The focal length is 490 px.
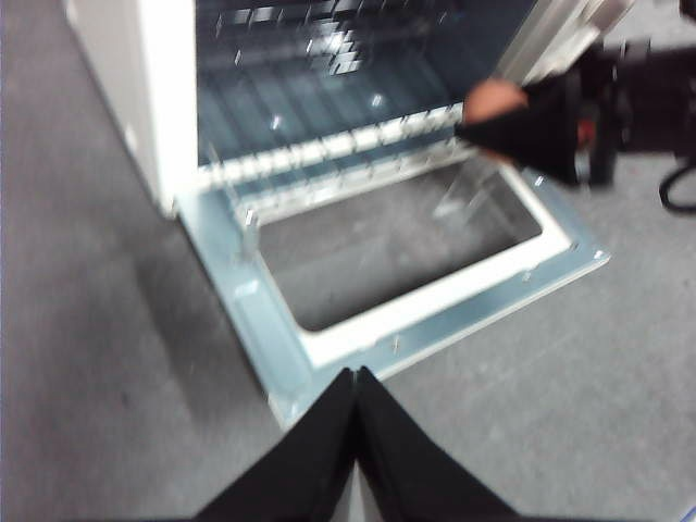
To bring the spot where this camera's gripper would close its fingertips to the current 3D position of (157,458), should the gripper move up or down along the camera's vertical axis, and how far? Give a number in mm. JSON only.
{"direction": "down", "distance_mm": 83}

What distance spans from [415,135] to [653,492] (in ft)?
1.064

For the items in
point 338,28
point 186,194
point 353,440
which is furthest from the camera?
point 338,28

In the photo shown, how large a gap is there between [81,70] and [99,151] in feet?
0.278

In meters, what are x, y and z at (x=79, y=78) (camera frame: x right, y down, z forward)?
(-0.220, -0.146, 0.395)

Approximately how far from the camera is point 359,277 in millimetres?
379

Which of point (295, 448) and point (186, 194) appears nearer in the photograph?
point (295, 448)

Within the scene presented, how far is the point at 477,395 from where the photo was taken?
359mm

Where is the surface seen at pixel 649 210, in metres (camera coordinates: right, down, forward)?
(0.301, -0.053, 0.510)

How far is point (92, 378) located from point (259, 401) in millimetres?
99

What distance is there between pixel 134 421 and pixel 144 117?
173 millimetres

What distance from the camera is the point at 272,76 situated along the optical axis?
0.420m

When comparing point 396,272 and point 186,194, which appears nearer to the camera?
point 186,194

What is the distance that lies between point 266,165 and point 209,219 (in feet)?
0.179

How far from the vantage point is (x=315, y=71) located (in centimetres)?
43.6

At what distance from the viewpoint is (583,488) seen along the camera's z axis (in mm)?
345

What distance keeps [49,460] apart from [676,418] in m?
0.441

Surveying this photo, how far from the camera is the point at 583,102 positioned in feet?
0.970

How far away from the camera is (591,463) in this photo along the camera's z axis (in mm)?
356

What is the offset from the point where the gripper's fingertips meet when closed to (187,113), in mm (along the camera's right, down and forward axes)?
(-90, -108, 138)

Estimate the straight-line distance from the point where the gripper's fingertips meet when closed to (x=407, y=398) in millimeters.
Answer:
233

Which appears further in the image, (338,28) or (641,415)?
(338,28)

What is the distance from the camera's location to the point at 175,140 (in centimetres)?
27.4

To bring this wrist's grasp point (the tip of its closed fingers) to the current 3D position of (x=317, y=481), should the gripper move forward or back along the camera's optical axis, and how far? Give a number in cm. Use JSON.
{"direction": "back", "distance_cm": 4.7}

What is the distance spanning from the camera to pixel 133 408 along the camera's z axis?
29.3 centimetres

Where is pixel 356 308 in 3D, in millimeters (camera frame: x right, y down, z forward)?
(0, 35, 367)

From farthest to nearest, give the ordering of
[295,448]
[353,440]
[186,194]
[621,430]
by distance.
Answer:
[621,430] > [186,194] > [353,440] > [295,448]
